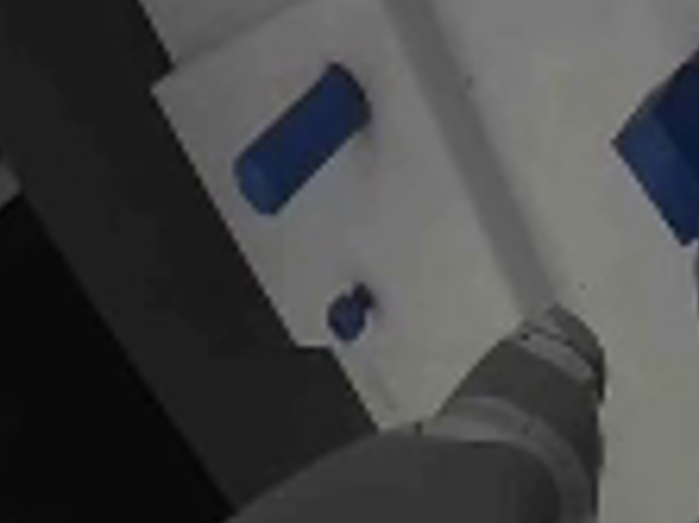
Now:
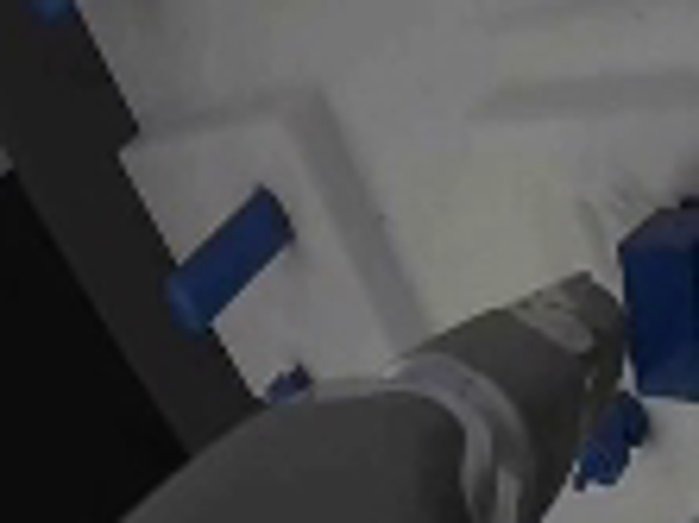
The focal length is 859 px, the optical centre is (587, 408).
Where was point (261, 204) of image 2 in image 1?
[331, 83]
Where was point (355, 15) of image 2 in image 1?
out of view
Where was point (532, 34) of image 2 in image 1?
out of view
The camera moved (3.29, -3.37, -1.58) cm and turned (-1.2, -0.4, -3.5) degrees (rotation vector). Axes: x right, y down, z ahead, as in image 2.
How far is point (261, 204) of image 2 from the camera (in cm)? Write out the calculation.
Same point in image 1: (331, 83)
Lens distortion: too large to triangulate
Depth by eye ≈ 23.9 cm
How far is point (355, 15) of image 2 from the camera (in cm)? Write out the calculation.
Same point in image 1: out of view, so can't triangulate
Depth by eye ≈ 19.0 cm
